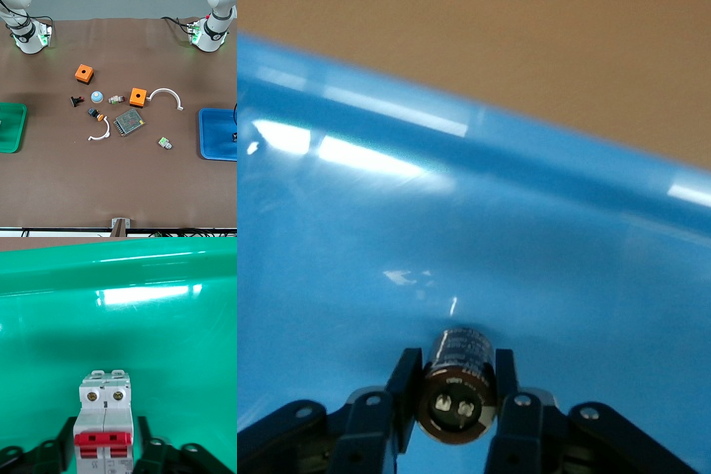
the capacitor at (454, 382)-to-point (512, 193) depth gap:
3.9 cm
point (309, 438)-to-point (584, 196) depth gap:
6.7 cm
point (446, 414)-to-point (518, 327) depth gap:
4.5 cm
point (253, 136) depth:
17.2 cm
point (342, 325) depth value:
18.2 cm
